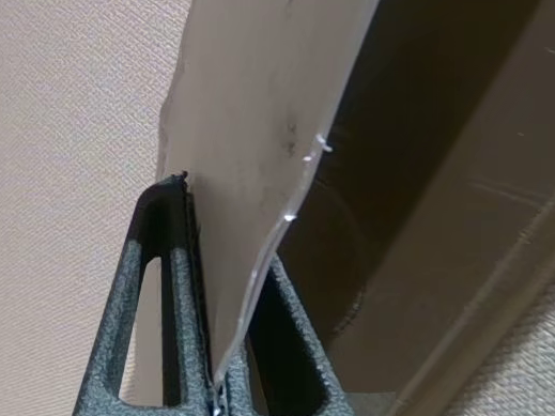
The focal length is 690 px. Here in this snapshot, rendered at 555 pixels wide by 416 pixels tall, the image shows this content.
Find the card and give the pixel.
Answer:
[261,129]

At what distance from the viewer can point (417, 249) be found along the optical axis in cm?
12.8

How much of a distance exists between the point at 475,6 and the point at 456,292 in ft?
0.152

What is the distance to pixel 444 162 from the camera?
12.3cm

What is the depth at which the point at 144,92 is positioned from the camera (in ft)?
0.599

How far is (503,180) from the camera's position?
117 millimetres

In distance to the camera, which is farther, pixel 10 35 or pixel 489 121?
pixel 10 35

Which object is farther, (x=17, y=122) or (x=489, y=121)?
(x=17, y=122)

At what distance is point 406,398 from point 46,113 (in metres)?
0.144

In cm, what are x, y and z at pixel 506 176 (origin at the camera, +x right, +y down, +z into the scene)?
(3.4, -0.5, 11.7)

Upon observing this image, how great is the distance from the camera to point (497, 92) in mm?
116

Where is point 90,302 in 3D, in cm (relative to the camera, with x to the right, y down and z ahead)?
(-6.1, 3.1, 21.8)

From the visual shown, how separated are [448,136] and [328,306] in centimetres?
4.1

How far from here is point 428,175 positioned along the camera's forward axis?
0.125 m

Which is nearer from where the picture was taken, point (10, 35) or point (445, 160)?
point (445, 160)

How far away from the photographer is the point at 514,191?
117 millimetres

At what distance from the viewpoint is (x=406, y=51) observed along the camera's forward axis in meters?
0.123

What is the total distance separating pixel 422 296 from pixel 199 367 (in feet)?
0.180
